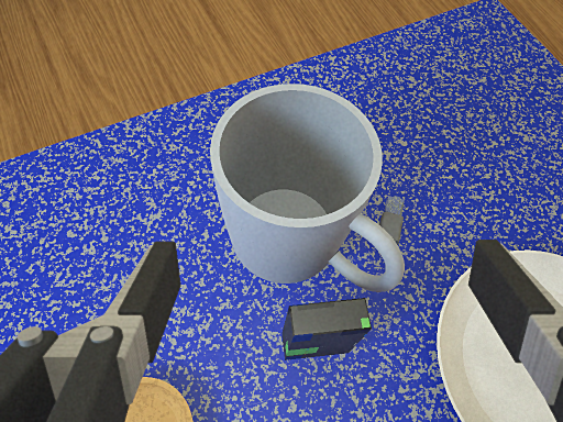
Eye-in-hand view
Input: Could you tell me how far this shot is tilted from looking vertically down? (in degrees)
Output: 27
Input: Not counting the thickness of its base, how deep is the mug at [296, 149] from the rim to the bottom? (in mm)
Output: 101
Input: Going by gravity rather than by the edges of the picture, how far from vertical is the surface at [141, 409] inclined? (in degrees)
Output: 90
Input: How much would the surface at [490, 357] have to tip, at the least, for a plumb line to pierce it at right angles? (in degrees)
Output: 0
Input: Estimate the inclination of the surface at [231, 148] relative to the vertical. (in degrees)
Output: 2
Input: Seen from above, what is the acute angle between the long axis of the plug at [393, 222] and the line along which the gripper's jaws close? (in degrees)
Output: 74
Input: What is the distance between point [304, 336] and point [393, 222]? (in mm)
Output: 126
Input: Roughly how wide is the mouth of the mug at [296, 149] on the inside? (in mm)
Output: 80
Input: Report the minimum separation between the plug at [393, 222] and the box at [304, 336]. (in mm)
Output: 66
